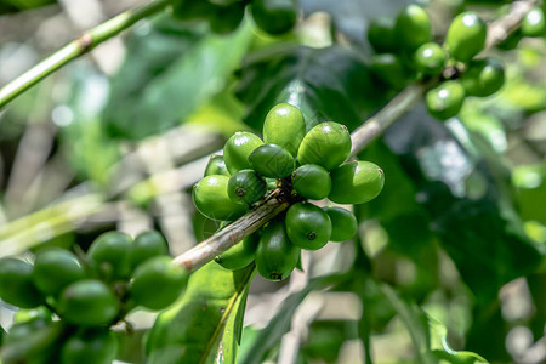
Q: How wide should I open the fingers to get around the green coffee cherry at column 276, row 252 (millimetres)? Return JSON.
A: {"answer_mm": 13}
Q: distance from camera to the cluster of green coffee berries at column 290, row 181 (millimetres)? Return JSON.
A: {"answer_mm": 197}
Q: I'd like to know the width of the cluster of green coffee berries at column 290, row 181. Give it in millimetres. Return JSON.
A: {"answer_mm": 38}
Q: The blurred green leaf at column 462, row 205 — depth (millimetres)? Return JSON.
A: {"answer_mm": 275}
